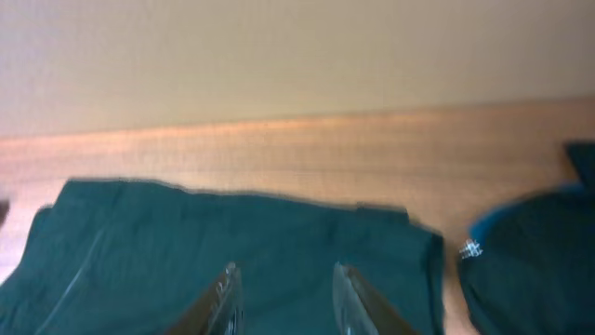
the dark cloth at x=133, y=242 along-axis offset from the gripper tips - 231 millimetres.
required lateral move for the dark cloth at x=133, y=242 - Left.
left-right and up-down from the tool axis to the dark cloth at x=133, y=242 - Left: 205 millimetres and down: 173 millimetres.
